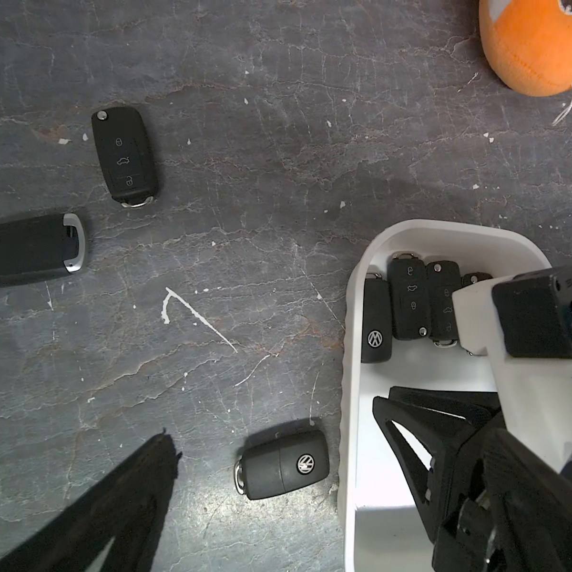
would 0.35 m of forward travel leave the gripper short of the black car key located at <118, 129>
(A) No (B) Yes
A
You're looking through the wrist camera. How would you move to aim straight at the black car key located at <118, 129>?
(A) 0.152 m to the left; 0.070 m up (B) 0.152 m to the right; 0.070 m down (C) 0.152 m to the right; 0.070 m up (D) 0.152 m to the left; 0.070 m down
A
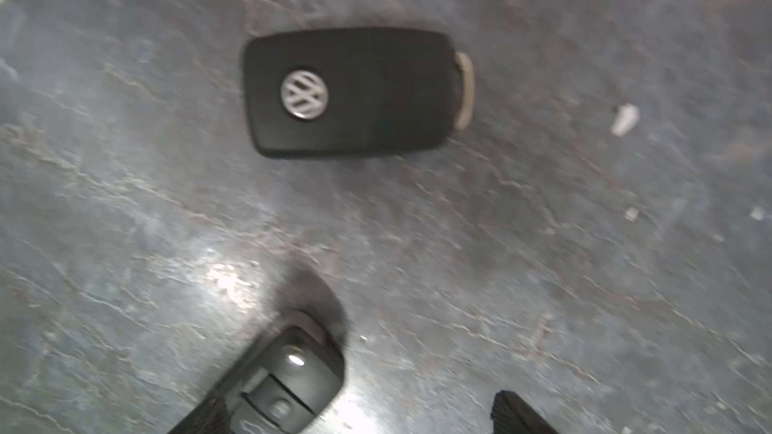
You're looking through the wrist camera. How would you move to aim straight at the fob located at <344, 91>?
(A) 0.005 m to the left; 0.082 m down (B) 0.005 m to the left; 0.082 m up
B
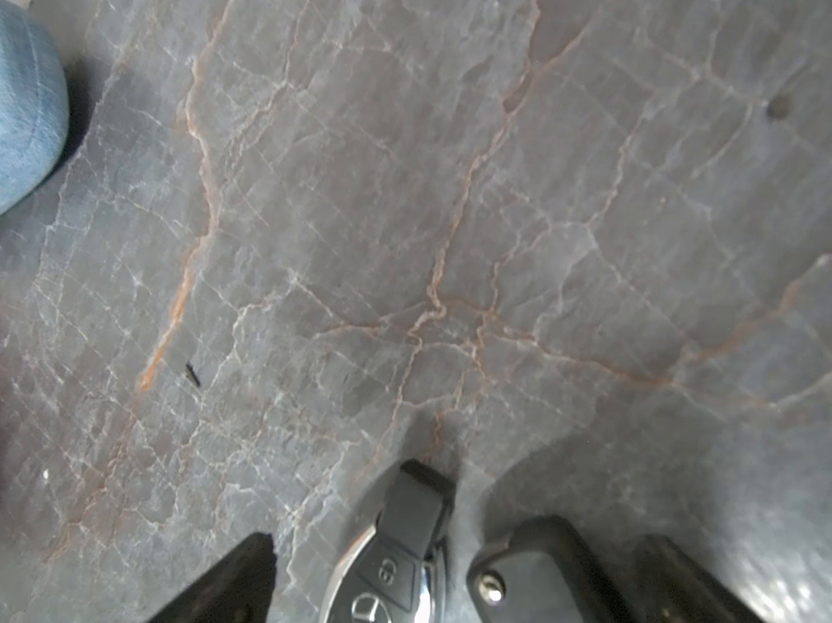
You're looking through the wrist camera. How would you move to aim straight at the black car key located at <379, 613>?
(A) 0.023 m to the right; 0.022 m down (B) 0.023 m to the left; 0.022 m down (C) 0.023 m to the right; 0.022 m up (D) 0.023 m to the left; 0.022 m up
B
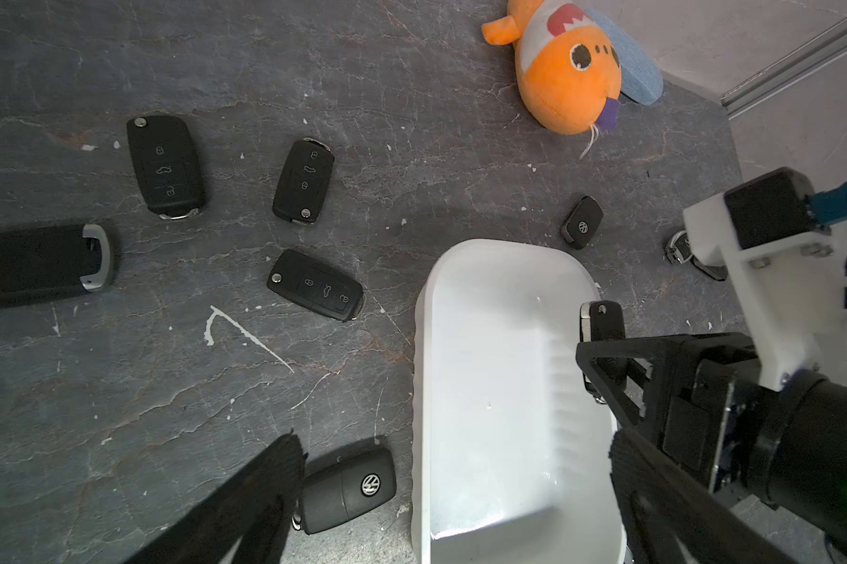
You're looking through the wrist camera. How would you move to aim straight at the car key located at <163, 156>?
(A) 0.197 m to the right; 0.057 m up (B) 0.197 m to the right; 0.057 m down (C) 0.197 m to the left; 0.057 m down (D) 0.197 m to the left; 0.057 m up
D
